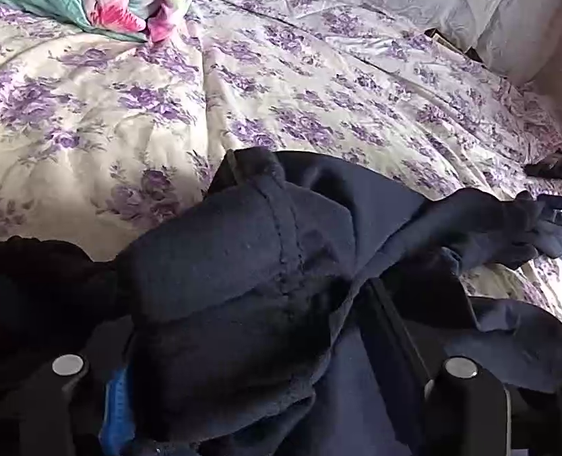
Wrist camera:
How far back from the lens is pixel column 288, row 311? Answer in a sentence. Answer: From where the picture was taken, pixel column 288, row 311 is about 5.1 in away.
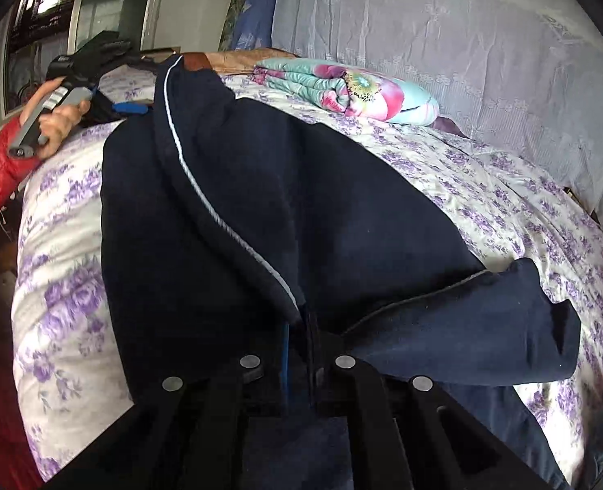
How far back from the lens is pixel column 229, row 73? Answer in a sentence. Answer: From where the picture was taken, pixel column 229, row 73 is about 25.1 in away.
